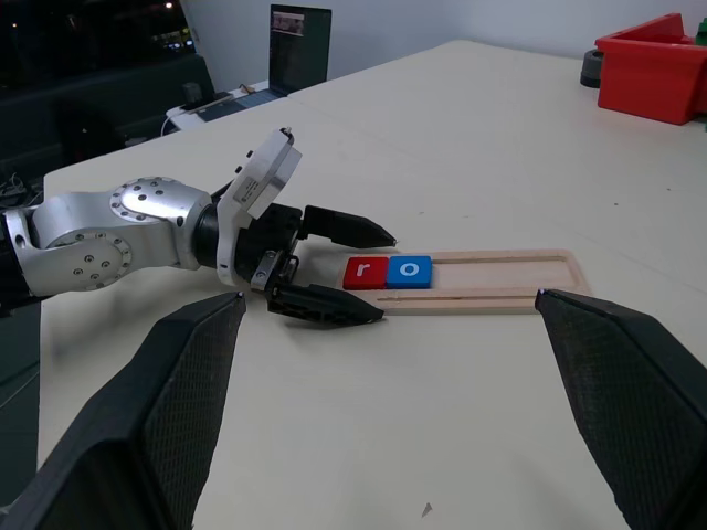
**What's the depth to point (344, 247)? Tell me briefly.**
About 36.4 centimetres.

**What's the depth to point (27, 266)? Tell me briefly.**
About 26.4 centimetres.

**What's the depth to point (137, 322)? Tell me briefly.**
About 33.1 centimetres.

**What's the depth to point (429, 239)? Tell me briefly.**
About 35.9 centimetres.

